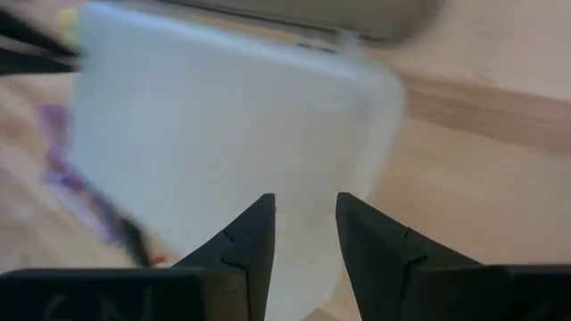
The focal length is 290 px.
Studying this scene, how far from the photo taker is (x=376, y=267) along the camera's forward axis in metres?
0.073

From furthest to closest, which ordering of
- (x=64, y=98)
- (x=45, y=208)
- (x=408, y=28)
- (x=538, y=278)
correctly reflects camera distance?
(x=45, y=208), (x=64, y=98), (x=408, y=28), (x=538, y=278)

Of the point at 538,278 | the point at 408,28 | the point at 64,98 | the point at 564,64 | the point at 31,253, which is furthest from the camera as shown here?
the point at 31,253

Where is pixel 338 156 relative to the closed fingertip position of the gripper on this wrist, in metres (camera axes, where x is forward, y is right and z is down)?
(0.035, 0.016, -0.020)

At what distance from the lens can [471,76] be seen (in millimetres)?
113

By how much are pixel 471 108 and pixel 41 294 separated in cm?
13.6

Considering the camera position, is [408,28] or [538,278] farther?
[408,28]

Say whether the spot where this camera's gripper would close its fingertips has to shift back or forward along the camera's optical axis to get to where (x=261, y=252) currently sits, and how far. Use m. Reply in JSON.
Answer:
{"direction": "back", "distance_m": 0.037}

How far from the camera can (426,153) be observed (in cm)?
12.4

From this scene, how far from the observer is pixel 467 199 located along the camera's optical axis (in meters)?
0.119

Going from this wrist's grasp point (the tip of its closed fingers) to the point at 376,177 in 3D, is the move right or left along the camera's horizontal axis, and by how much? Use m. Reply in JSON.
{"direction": "right", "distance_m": 0.033}

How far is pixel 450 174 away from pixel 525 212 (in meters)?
0.029

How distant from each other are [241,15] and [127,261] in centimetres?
22.8

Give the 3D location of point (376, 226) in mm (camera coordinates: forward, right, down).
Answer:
(77, 25, 18)

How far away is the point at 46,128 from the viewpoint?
31.3 centimetres

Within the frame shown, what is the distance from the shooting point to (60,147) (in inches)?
11.87

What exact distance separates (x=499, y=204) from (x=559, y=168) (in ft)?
0.074

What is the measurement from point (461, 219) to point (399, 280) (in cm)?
7.6

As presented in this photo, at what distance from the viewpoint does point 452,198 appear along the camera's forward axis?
0.398 ft

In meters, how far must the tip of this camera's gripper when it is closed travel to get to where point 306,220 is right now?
0.049

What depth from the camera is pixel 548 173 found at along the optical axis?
105 millimetres

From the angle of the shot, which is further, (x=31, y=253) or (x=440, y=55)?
(x=31, y=253)

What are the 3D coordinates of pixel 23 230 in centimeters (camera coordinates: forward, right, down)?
(37.9, -34.4, 9.3)

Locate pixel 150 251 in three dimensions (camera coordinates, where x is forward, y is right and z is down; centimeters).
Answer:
(23.3, -10.8, 7.3)

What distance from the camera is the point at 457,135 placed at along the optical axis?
0.386ft

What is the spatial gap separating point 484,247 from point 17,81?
475 mm

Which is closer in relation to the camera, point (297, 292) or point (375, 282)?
point (375, 282)
